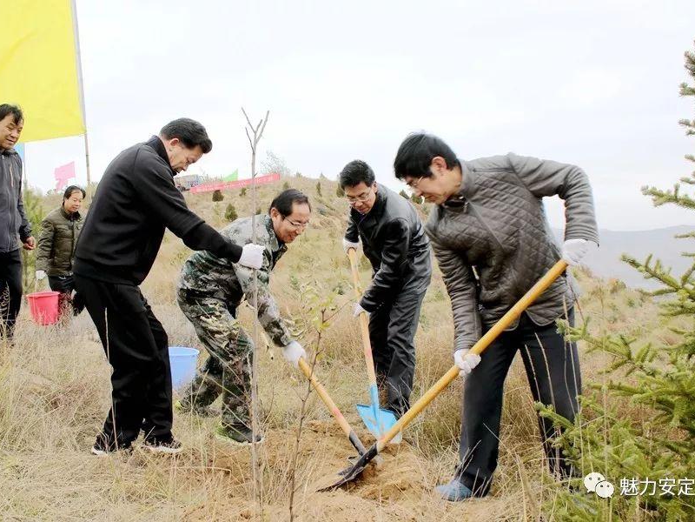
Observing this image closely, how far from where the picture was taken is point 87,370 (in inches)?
169

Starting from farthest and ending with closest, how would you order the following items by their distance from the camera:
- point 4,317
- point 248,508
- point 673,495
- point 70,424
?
1. point 4,317
2. point 70,424
3. point 248,508
4. point 673,495

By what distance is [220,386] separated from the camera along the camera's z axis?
3798mm

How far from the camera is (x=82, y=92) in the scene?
585 centimetres

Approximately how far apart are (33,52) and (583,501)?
629 centimetres

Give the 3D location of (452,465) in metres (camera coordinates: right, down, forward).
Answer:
(0.57, 1.11, 3.30)

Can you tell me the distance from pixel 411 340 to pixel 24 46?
4919mm

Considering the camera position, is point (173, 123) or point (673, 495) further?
point (173, 123)

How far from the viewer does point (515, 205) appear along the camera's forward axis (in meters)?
2.72

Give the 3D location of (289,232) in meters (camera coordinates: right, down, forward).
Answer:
(-0.33, -0.16, 3.43)

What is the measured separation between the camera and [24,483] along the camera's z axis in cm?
266

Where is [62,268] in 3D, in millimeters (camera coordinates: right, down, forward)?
(-3066, 79, 6418)

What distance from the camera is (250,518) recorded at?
2.39m

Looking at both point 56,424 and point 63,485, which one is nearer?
point 63,485

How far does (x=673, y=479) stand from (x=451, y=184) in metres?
1.42

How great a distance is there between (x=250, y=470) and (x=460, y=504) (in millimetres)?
1059

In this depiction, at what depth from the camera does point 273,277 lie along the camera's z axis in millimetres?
11263

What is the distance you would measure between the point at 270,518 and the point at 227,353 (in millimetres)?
1430

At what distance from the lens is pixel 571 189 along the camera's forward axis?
8.67ft

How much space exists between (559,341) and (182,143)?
2.08 meters

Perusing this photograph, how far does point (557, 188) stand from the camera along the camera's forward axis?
2.69m

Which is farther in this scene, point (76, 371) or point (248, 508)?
point (76, 371)

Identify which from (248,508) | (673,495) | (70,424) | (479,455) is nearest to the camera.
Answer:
(673,495)
